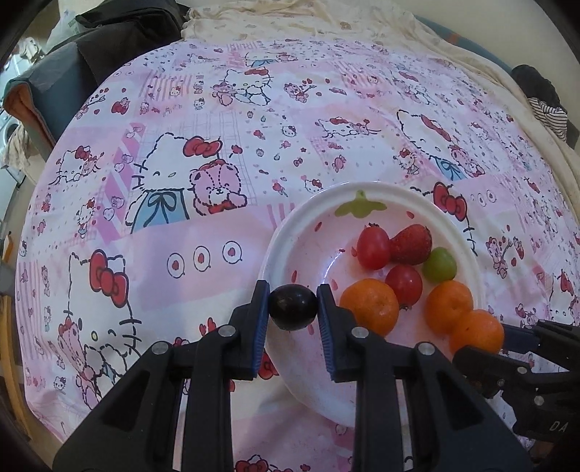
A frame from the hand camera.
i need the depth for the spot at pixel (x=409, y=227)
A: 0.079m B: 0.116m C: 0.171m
C
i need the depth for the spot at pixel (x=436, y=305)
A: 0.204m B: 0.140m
B
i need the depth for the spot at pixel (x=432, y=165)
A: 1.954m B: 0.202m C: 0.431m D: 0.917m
B
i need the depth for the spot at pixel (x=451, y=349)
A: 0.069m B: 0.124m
B
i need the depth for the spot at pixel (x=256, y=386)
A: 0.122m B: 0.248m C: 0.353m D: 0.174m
A
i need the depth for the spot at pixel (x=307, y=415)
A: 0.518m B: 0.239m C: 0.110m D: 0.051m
C
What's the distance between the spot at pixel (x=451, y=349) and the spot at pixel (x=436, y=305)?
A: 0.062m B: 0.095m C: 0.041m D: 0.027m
C
